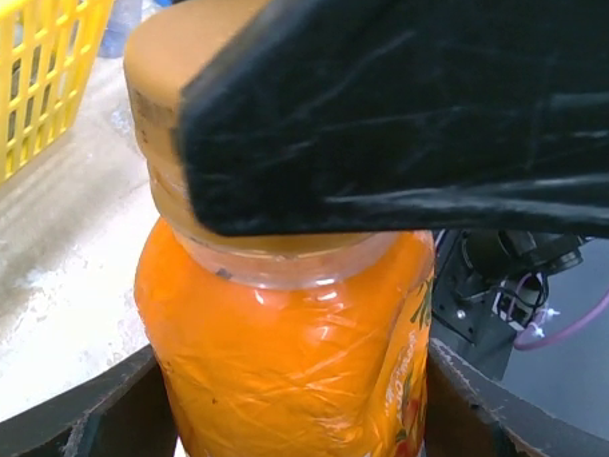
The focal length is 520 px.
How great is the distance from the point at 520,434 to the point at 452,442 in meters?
0.030

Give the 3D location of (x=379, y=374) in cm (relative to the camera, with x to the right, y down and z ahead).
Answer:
(1.3, 2.4, 8.5)

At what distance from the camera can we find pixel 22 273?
391 millimetres

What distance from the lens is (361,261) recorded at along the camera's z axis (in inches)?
3.16

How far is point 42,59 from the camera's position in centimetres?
30.7

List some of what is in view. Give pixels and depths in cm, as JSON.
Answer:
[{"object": "small orange juice bottle", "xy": [289, 376], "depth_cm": 7.9}]

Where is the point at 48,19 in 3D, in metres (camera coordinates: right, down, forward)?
(-0.132, -0.108, 0.280)

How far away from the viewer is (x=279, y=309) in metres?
0.078

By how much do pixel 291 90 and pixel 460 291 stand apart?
526 millimetres

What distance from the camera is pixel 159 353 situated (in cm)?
9.1

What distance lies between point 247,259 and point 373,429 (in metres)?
0.039

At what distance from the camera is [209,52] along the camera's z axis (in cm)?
6.9

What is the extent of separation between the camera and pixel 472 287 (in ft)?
1.780

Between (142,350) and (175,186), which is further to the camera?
(142,350)

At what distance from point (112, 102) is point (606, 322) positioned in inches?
24.09

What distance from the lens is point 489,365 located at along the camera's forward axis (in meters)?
0.521

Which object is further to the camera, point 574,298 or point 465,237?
point 574,298

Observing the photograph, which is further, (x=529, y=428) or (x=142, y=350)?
(x=142, y=350)
